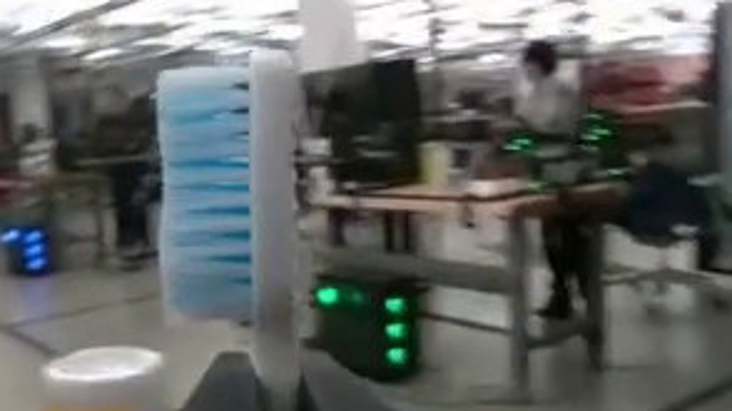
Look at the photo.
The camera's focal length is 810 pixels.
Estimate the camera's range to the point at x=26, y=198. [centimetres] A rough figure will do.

556 centimetres

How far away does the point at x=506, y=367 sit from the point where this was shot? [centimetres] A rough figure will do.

381 centimetres

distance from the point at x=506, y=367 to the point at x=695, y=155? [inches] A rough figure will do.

75 inches

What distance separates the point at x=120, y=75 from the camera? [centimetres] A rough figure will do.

565 centimetres

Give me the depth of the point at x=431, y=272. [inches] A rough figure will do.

148 inches

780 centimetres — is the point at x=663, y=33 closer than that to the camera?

yes

